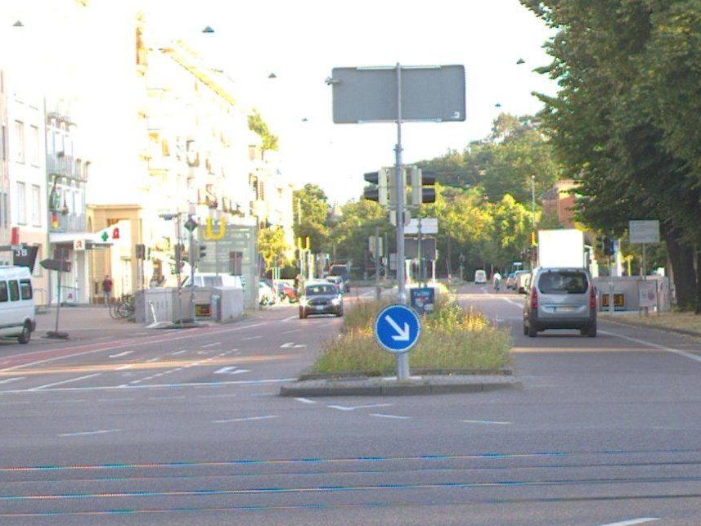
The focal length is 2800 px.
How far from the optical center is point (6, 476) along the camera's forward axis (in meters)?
21.8

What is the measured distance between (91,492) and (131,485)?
1.87 ft

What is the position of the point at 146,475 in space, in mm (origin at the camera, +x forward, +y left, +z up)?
(21540, 1558, -1621)

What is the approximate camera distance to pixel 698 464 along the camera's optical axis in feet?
69.7

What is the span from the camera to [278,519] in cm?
1752

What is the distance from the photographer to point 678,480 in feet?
64.0

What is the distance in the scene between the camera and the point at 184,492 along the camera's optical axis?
782 inches

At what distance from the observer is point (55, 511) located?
18.5 metres

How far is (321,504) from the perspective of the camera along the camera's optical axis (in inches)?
733

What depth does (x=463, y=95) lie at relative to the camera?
137ft

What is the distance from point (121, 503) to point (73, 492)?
42.3 inches

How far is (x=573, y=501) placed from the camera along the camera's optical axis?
18225 millimetres

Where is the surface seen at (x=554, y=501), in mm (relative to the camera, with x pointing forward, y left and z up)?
(18327, -1342, -1550)

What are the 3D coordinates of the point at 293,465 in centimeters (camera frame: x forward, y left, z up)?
(2207, 45, -159)

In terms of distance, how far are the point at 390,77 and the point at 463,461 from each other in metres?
20.3

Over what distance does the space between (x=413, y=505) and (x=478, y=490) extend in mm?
892
